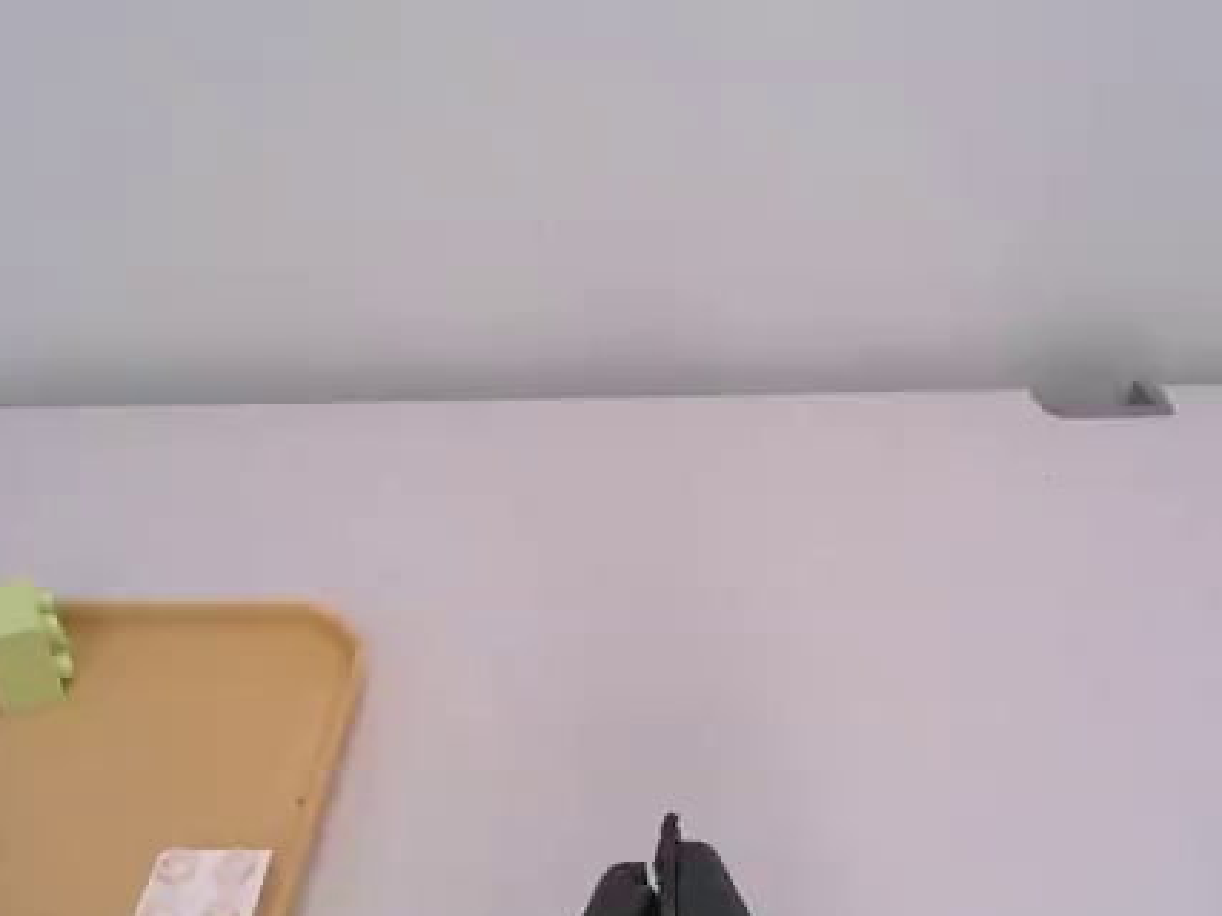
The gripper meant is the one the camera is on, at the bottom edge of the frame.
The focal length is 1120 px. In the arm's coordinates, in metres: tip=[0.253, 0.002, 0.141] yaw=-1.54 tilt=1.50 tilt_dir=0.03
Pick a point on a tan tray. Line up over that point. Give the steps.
Tan tray: pixel (184, 737)
Where the gripper would land: below the image
Gap right in the image ≈ -0.153 m
Gap up in the image ≈ 0.211 m
Image right, in the arm's axes = (cos(yaw), sin(yaw)) = (cos(-1.54), sin(-1.54)) = (0.031, -1.000)
Image up, in the arm's axes = (-sin(yaw), cos(yaw)) = (1.000, 0.031)
Move = gap right × image right + gap up × image up = -0.153 × (0.031, -1.000) + 0.211 × (1.000, 0.031) = (0.206, 0.160) m
Target = tip + move = (0.253, 0.002) + (0.206, 0.160) = (0.459, 0.162) m
Distance to move = √(0.206² + 0.160²) = 0.261 m
Lined up already (within 0.02 m)? 0.261 ≥ 0.02, so no
